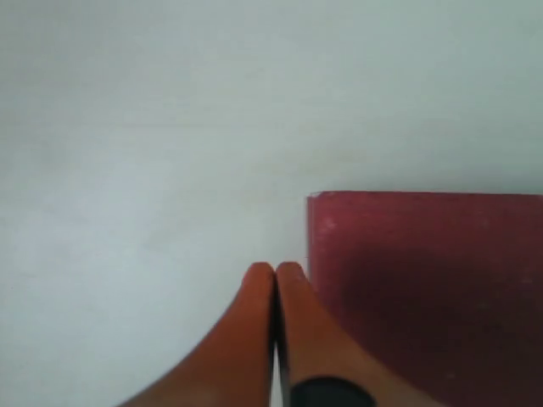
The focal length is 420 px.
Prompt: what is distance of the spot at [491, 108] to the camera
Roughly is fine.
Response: approx. 23 centimetres

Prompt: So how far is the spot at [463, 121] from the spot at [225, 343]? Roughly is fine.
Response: approx. 20 centimetres

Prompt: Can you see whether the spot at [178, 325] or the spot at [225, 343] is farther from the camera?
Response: the spot at [178, 325]

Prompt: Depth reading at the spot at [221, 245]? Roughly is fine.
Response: approx. 22 centimetres

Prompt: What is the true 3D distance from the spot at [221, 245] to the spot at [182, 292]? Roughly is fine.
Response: approx. 3 centimetres

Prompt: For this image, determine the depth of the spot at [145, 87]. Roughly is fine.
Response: approx. 23 centimetres

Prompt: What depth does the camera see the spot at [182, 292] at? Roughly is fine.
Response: approx. 22 centimetres

